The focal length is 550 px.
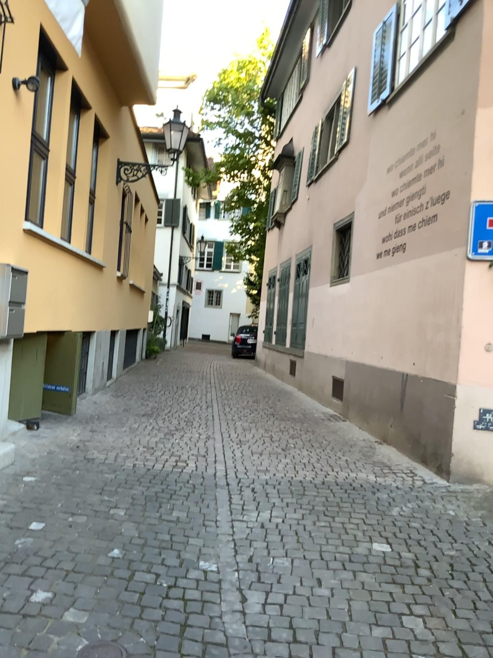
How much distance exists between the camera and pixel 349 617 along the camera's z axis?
2662mm

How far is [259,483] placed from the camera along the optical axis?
459 centimetres

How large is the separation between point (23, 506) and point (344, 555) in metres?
2.08

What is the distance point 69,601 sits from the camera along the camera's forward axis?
2490mm

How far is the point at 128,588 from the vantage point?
8.86 ft

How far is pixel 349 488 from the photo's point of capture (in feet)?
15.2

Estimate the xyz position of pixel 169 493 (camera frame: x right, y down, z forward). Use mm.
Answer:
(-579, 1306, 4156)

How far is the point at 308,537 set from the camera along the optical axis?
3576 mm

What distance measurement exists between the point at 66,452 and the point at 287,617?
117 inches

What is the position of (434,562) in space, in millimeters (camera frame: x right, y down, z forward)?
(1135, 1451, 3287)

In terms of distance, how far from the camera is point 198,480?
4.52 m

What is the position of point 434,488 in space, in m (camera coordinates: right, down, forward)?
(1.66, 1.46, 4.79)

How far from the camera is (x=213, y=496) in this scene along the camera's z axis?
13.8 ft

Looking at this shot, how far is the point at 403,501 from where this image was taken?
442 centimetres
